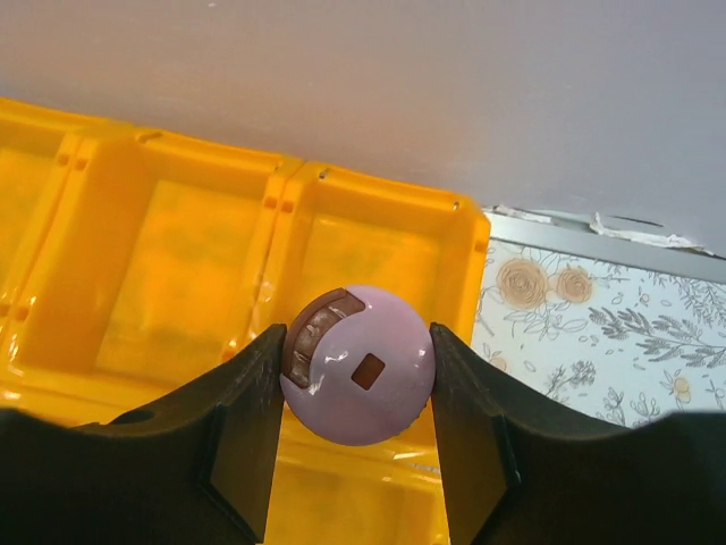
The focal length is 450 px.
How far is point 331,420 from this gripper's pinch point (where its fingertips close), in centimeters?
3.4

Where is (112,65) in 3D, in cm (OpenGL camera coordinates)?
(-16.0, 13.5, -28.1)

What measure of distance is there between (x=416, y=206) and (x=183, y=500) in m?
0.259

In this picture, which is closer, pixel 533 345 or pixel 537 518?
pixel 537 518

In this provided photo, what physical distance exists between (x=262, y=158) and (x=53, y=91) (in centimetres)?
15.9

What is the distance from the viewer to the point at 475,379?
9.5cm

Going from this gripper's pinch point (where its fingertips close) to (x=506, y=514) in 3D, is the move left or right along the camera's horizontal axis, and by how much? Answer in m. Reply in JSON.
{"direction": "right", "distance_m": 0.023}

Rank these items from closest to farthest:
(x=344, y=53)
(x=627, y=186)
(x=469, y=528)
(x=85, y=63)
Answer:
(x=469, y=528) → (x=344, y=53) → (x=85, y=63) → (x=627, y=186)

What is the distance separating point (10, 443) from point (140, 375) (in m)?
0.292

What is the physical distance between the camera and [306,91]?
277mm

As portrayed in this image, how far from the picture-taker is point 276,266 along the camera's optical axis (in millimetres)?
245

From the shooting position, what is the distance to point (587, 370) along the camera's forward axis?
1.056 feet

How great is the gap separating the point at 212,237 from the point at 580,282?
277 mm

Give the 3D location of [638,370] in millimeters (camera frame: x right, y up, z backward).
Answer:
(202, -68, -324)

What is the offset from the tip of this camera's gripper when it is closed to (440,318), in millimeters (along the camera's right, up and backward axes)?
(50, -7, -132)

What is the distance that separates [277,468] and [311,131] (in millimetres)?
228

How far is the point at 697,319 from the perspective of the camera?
1.107 ft

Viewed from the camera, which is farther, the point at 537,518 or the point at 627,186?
the point at 627,186

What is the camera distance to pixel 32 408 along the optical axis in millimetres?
219

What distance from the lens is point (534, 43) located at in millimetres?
220

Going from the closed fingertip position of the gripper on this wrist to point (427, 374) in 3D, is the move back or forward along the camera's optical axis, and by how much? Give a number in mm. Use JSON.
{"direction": "back", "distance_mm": 22}

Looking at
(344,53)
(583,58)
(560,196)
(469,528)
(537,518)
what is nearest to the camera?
(537,518)

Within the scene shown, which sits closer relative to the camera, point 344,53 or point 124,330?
point 344,53

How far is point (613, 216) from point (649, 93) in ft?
0.509

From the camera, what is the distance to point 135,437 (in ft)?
0.162

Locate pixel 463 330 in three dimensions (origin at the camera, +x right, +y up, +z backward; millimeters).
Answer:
(55, -29, -244)

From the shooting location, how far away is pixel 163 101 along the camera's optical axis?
304mm
